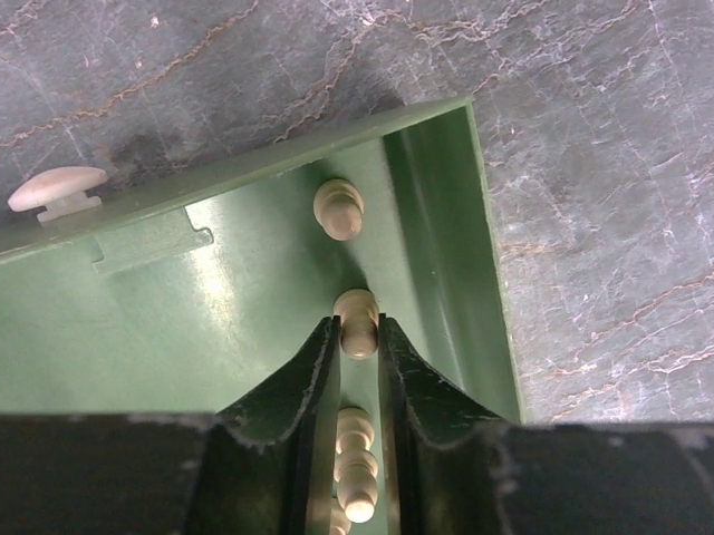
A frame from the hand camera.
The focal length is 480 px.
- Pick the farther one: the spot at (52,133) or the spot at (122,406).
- the spot at (122,406)
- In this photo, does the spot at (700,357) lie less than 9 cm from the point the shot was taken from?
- no
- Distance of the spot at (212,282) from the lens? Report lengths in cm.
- approx. 16.0 cm
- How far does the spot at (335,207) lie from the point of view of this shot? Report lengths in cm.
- approx. 13.1 cm
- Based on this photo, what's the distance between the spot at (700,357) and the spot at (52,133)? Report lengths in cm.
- approx. 24.2 cm
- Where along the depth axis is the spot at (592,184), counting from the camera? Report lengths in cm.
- approx. 16.2 cm
